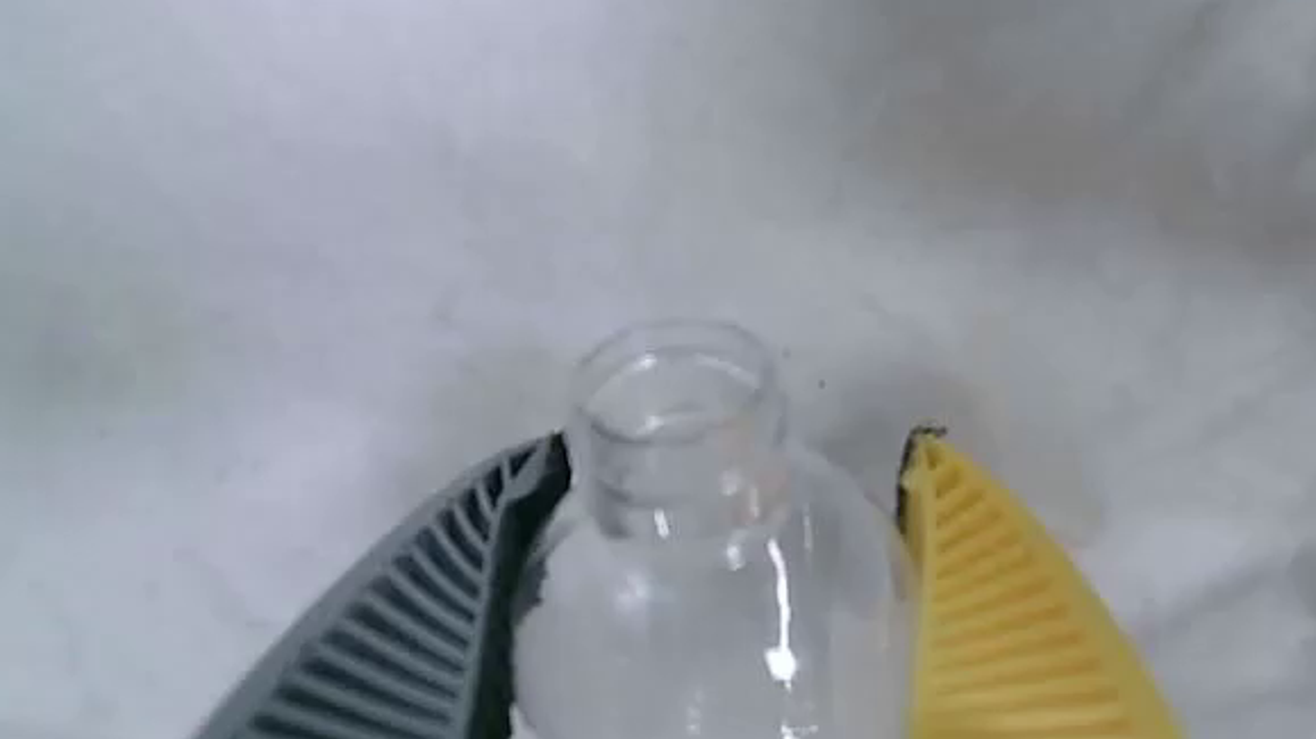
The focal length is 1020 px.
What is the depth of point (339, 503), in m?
0.147
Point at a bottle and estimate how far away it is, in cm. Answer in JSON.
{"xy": [714, 626], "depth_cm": 12.8}
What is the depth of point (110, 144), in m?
0.128
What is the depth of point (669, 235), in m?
0.131
